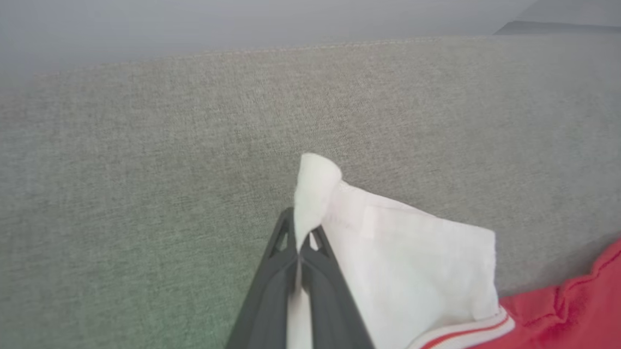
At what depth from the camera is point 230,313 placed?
125mm

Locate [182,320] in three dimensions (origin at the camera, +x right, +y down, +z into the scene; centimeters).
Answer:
(-5.8, 6.7, 12.0)

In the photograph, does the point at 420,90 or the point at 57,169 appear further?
the point at 420,90

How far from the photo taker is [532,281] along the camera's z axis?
0.170m

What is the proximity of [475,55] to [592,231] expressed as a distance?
6.31 inches

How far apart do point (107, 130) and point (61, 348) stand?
102 mm

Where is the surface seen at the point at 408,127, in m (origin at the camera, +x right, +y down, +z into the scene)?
(0.064, -0.031, 0.175)

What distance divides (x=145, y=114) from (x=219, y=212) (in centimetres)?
6.7

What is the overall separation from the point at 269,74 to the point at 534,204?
0.199 m

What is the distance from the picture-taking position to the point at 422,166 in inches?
6.65

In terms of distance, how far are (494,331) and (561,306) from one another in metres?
0.064

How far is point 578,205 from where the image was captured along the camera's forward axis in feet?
0.645

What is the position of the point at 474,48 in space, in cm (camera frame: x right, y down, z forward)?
(13.4, -10.4, 21.7)

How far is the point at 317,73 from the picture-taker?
0.170 meters

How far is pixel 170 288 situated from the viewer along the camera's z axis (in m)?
0.122

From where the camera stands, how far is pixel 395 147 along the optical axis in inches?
6.61

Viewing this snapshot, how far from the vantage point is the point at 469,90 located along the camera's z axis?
0.657 feet

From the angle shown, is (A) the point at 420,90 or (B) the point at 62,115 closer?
(B) the point at 62,115

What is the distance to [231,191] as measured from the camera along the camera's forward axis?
0.138 metres

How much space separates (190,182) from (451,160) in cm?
15.8
